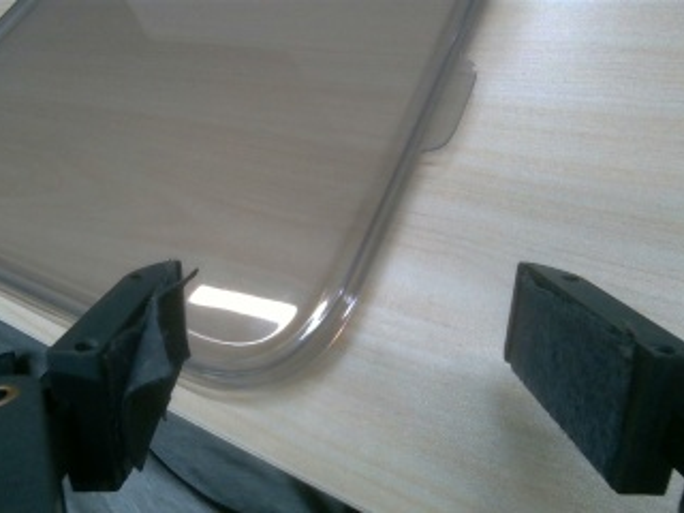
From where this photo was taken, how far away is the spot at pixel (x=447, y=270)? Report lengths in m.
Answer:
0.148 m.
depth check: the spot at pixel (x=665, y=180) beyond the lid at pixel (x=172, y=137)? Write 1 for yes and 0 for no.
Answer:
0
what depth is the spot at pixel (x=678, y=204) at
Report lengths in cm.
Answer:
Estimated at 14.2 cm.
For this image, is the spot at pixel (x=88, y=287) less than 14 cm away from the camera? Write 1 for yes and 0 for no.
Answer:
0
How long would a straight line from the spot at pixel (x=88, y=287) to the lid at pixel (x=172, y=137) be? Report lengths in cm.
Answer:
It comes to 7.9 cm.
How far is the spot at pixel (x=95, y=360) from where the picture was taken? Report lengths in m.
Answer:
It's about 0.062 m away.
